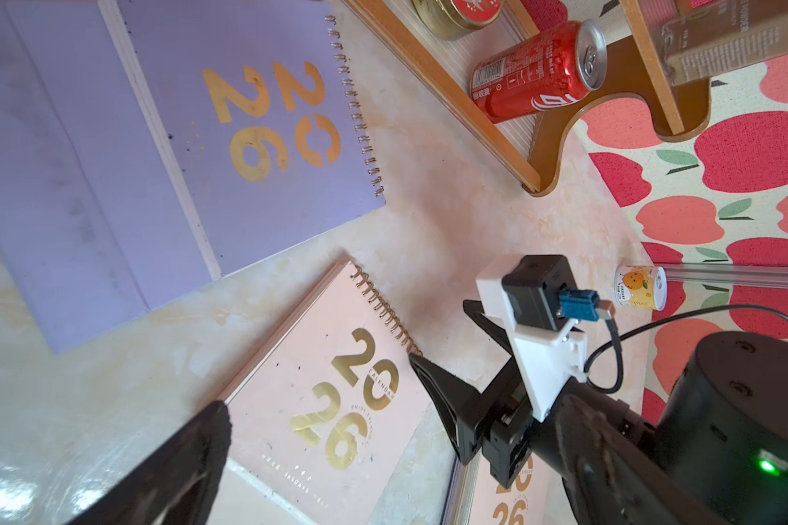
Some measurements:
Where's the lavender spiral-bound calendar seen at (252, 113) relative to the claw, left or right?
left
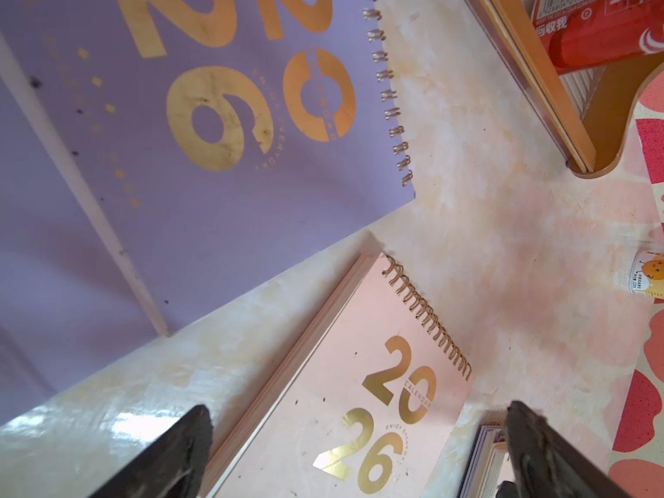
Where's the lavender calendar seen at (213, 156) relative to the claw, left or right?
left
